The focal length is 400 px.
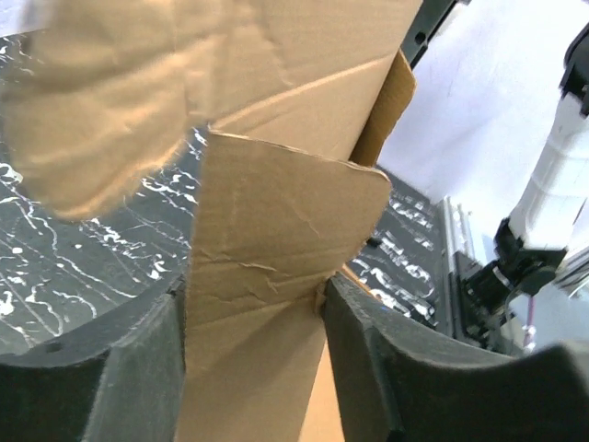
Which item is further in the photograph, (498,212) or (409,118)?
(498,212)

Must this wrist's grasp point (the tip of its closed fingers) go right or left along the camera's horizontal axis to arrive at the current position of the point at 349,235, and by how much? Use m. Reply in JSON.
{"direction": "right", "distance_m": 0.030}

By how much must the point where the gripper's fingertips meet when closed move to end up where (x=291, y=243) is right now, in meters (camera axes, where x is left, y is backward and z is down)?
(-0.013, 0.034, -0.013)

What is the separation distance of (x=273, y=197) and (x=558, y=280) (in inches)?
38.62

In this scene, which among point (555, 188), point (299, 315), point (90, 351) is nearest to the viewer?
point (90, 351)

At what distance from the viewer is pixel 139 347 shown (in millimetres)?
82

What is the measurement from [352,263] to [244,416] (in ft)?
1.367

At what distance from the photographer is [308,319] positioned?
136mm

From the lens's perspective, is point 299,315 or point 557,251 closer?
point 299,315

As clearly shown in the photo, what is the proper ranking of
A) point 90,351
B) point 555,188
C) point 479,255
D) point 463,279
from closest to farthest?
point 90,351 < point 555,188 < point 463,279 < point 479,255

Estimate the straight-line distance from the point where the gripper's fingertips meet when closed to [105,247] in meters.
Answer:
0.273

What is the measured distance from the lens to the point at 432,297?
23.59 inches

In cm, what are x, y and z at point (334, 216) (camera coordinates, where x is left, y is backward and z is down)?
(-1.1, -11.5, -0.1)

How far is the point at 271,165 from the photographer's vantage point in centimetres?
10.0

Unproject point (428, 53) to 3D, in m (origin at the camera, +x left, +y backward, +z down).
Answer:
(-0.241, -0.740, -0.303)

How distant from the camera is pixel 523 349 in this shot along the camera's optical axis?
2.058 feet

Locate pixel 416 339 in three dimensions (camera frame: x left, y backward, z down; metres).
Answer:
(-0.024, -0.080, 0.023)

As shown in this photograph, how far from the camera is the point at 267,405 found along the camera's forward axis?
0.492ft

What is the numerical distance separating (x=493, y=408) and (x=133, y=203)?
0.426 metres

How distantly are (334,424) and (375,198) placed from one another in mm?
302

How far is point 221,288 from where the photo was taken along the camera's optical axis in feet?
0.379

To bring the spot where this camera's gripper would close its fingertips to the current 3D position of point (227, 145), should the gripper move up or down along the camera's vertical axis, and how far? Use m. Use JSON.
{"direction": "up", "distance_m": 0.037}

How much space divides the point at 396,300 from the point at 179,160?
1.131ft

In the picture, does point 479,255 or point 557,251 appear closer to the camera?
point 557,251

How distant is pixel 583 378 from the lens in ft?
0.117

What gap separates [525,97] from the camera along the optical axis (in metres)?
0.758

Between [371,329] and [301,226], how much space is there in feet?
0.118
